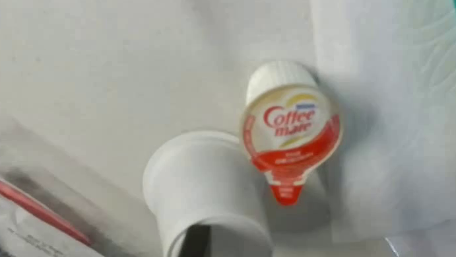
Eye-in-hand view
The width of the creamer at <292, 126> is 0.03 meters.
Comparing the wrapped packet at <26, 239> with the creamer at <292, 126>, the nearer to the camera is the creamer.
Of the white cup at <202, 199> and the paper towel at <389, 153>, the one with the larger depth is the paper towel.
